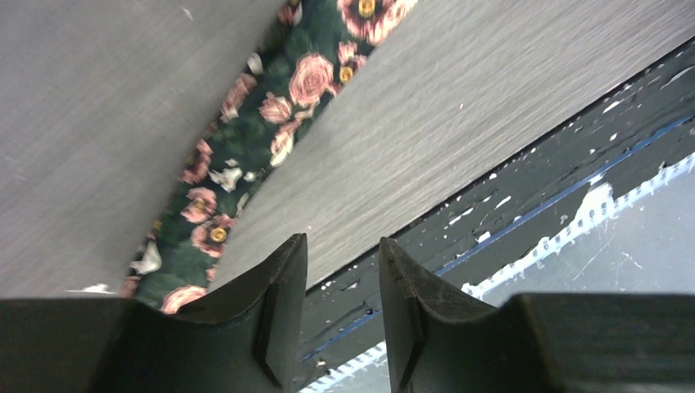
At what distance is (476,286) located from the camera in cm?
31.3

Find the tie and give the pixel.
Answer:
[287, 90]

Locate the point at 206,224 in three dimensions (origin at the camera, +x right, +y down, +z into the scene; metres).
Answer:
(-0.078, 0.014, 0.195)

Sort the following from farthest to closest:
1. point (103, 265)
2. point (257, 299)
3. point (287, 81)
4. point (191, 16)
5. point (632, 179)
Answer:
1. point (632, 179)
2. point (103, 265)
3. point (287, 81)
4. point (191, 16)
5. point (257, 299)

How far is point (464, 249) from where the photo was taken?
0.279 m

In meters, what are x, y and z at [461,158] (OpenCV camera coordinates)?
(0.072, -0.025, 0.223)

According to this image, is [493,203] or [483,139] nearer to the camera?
[483,139]

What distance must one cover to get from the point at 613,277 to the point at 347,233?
32.2 cm

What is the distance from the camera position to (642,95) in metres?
0.234

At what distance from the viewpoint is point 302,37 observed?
153 mm

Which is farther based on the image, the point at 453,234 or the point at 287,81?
the point at 453,234

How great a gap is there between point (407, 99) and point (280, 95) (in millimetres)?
67

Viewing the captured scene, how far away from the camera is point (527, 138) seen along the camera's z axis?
229mm

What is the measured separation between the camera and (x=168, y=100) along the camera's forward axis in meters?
0.156

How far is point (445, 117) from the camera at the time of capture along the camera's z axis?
0.664 ft

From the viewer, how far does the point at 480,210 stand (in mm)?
258

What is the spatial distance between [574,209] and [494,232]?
0.236ft

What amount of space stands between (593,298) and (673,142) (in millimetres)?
329
